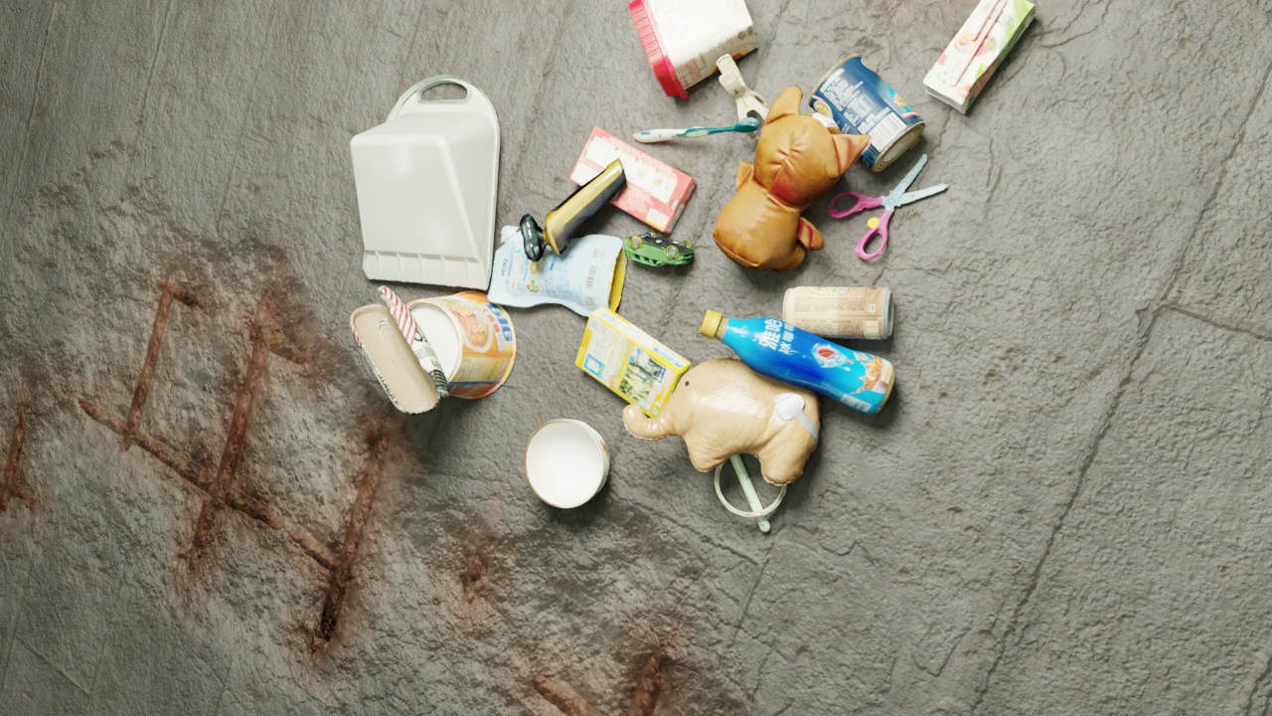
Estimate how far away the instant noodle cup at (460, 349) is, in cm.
122.0
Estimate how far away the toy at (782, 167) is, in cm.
102.9
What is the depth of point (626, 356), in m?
1.12
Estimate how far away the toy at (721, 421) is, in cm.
106.6
